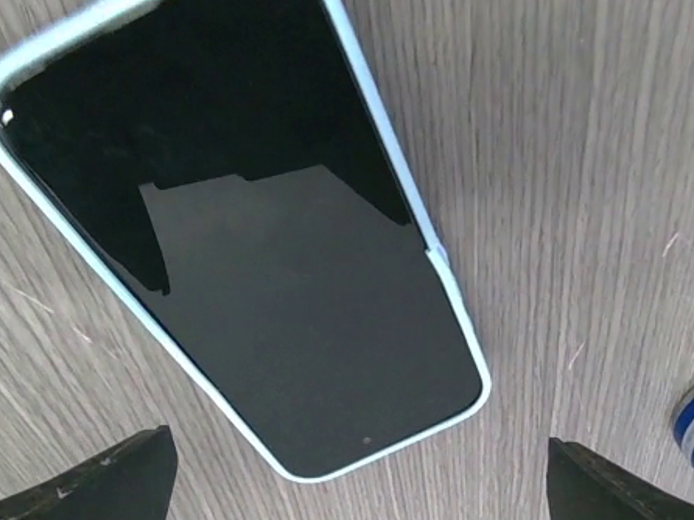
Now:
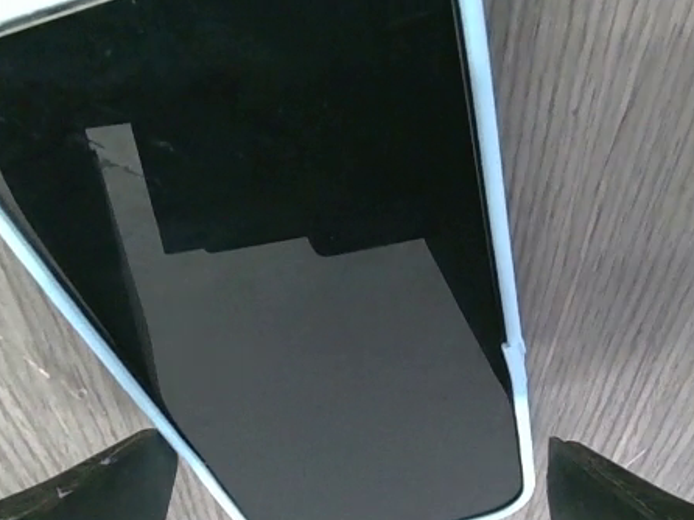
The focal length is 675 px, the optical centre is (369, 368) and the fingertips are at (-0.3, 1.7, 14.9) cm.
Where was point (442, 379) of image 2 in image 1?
[389, 288]
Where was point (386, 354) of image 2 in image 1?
[341, 272]
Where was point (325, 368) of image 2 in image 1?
[298, 292]
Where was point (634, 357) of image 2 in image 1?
[544, 256]
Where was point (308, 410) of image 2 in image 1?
[292, 331]
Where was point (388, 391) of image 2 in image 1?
[350, 305]
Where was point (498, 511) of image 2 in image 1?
[467, 409]
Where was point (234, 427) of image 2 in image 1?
[237, 355]
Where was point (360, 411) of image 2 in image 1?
[333, 327]
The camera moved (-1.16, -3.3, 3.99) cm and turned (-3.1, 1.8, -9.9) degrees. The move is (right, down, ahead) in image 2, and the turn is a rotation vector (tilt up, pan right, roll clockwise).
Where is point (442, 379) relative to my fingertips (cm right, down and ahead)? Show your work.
In image 1: (389, 288)
Lens distortion: small
Corrected for the turn = (389, 288) rotated by (3.1, -1.8, 9.9) degrees = (385, 254)
Shift in y = 254 - 379 = -125 px
Pixels from centre = 254 - 368 = -114 px
Depth = (focal length * move down - pixels from centre * move ahead) / shift = (675 * (-3.3) - (-114) * 3.99) / (-125) = (-2227.5 - (-454.86)) / (-125) = -1772.64 / (-125) = 14.2 cm
Right of the camera = (x - centre x) * depth / focal length = (442 - 369) * 14.2 / 675 = 1.5 cm
Down from the camera = (y - centre y) * depth / focal length = (379 - 368) * 14.2 / 675 = 0.2 cm
From the fingertips = (right, down, depth) - fingertips = (1.5, 0.2, 14.2) - (-0.3, 1.7, 14.9) = (1.8, -1.5, -0.7) cm
Between the fingers? maybe
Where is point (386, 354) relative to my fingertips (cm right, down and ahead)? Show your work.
In image 1: (341, 272)
Lens distortion: small
Corrected for the turn = (341, 272) rotated by (3.1, -1.8, 9.9) degrees = (340, 229)
Shift in y = 229 - 354 = -125 px
Pixels from centre = 229 - 368 = -139 px
Depth = (focal length * move down - pixels from centre * move ahead) / shift = (675 * (-3.3) - (-139) * 3.99) / (-125) = (-2227.5 - (-554.61)) / (-125) = -1672.89 / (-125) = 13.4 cm
Right of the camera = (x - centre x) * depth / focal length = (386 - 369) * 13.4 / 675 = 0.3 cm
Down from the camera = (y - centre y) * depth / focal length = (354 - 368) * 13.4 / 675 = -0.3 cm
From the fingertips = (right, down, depth) - fingertips = (0.3, -0.3, 13.4) - (-0.3, 1.7, 14.9) = (0.6, -2.0, -1.5) cm
Between the fingers? no
